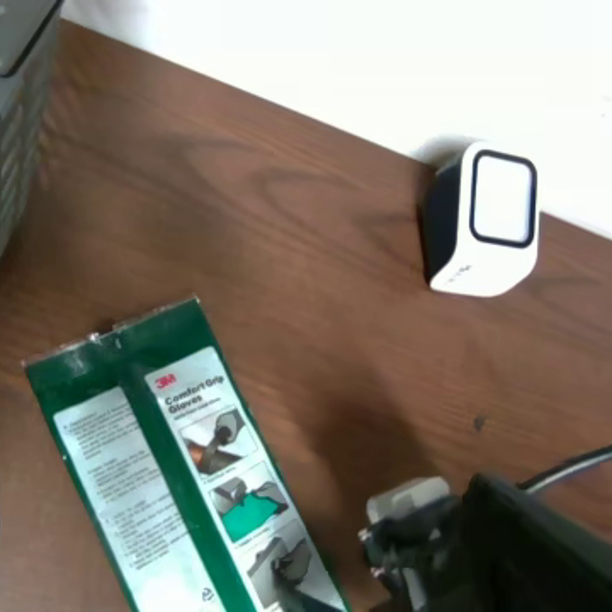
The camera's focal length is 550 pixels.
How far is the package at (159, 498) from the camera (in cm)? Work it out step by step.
Real size ~ 13.6 cm
Edge pixels: (97, 529), (266, 447)
Apparent size = sqrt((266 - 97)**2 + (529 - 447)**2) = 188 px
Distance = focal length * real size / apparent size = 550 * 13.6 / 188 = 39.8 cm
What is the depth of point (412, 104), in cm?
52.8
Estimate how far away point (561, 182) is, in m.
0.577
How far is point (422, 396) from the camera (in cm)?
48.8
